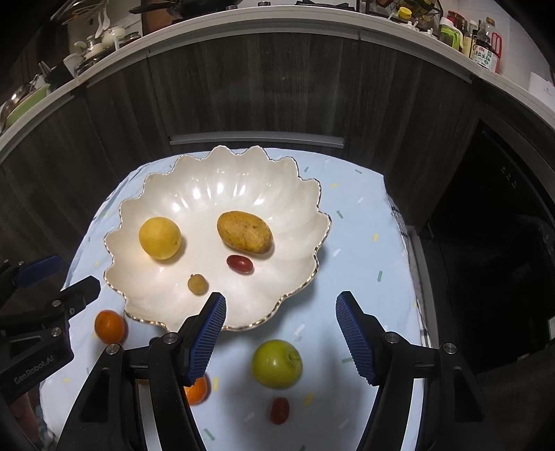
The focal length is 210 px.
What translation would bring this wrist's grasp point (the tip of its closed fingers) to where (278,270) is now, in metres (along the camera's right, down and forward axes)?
(-0.003, -0.001, 0.121)

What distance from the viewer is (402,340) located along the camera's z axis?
0.223ft

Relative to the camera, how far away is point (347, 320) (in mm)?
96

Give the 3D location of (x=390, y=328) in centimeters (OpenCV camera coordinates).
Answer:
(12.5, 10.1, 20.7)

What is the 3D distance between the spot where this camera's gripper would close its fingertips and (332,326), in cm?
12.0

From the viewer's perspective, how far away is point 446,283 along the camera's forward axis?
1.805 ft

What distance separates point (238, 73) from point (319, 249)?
50.4 cm

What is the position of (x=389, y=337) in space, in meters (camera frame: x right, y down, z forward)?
(0.043, 0.039, 0.071)

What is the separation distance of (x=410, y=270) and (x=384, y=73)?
0.489m

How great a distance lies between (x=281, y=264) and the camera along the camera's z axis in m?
0.254

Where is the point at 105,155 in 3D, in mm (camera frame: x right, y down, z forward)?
(-766, -369, 650)

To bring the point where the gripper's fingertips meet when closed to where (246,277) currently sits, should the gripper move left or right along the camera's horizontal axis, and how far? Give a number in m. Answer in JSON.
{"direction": "left", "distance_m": 0.042}

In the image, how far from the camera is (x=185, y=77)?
1.430ft

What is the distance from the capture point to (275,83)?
0.455m

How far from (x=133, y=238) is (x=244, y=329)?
213 millimetres

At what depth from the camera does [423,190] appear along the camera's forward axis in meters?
0.642

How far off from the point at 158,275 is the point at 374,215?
0.322 metres

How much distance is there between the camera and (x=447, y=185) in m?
0.558

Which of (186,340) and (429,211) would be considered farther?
(429,211)

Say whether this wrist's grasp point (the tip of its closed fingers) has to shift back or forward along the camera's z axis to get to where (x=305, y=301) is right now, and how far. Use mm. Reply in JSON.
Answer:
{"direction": "forward", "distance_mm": 107}

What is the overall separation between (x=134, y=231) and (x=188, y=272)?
105 mm

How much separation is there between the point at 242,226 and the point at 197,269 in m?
0.081

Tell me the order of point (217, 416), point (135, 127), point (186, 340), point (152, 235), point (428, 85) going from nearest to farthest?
point (186, 340) → point (217, 416) → point (152, 235) → point (428, 85) → point (135, 127)

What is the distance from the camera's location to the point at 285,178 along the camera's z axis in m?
0.293

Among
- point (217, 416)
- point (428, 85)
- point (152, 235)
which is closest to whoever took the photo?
point (217, 416)

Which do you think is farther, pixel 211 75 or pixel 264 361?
pixel 211 75

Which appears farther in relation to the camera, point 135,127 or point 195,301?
point 135,127
